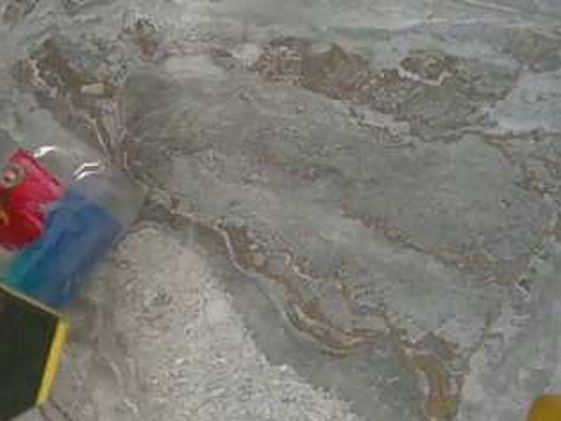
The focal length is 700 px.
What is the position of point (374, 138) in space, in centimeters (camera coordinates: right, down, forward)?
(4.0, -3.2, 31.5)

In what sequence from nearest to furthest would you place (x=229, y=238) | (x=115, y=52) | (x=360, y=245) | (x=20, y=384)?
(x=20, y=384), (x=360, y=245), (x=229, y=238), (x=115, y=52)

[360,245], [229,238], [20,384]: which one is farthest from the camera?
[229,238]

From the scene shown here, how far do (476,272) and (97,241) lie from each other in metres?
0.166

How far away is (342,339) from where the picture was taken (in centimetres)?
28.3

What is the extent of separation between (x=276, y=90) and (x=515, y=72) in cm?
10.6

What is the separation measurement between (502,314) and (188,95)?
184 millimetres

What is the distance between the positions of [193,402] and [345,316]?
0.236ft

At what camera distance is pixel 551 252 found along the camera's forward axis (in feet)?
0.893

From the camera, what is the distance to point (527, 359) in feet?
0.854

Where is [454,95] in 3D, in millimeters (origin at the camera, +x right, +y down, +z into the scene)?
(73, -50, 311)

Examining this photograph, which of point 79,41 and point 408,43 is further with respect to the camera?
point 79,41

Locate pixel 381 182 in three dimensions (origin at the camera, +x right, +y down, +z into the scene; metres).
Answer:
(0.041, -0.012, 0.305)

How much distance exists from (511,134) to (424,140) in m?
0.034

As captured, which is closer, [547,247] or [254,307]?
[547,247]

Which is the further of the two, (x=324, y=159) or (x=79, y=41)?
(x=79, y=41)

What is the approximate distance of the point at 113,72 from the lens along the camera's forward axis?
38.5cm

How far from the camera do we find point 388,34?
0.334m

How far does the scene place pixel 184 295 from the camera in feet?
1.026

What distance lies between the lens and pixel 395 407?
10.51 inches

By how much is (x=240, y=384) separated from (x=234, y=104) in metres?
0.137

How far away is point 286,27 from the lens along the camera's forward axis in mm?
356

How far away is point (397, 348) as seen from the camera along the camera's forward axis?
0.903 ft
